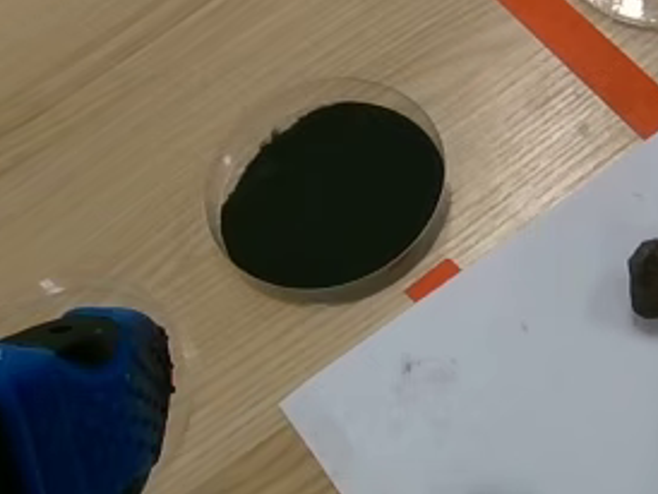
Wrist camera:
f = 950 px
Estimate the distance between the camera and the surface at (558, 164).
Roughly 0.340 metres.
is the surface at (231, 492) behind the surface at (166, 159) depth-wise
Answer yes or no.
No.
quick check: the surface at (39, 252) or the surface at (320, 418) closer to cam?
The surface at (320, 418).
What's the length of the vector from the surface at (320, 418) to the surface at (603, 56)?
Roughly 0.174 metres.
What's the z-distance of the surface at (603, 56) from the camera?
Roughly 0.358 metres.
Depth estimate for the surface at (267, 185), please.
Roughly 0.364 metres.
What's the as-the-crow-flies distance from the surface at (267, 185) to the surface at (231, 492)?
Roughly 0.117 metres.
